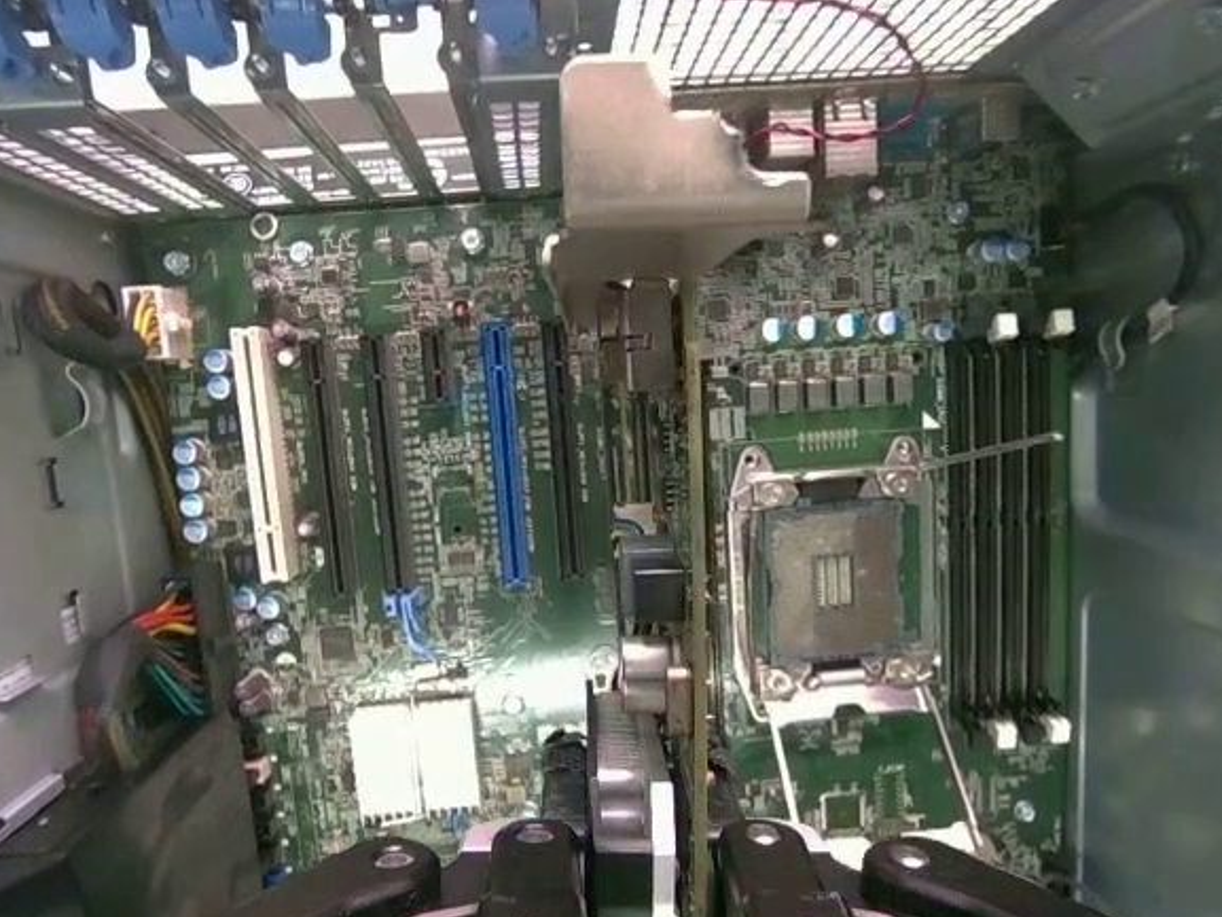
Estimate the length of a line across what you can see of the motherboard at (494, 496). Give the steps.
True span ≈ 31.6 cm
Endpoints: (184, 498), (1065, 494)
Span in the image = √((1065 - 184)² + (498 - 494)²) = 881 px
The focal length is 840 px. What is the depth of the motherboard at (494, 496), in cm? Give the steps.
Depth = focal length × true span / span in the image = 840 × 31.6 / 881 = 30.1 cm
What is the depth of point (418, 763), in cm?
30.5
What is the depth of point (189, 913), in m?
0.24
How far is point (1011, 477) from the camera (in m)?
0.30
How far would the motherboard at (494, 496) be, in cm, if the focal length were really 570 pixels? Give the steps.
Depth = focal length × true span / span in the image = 570 × 31.6 / 881 = 20.4 cm
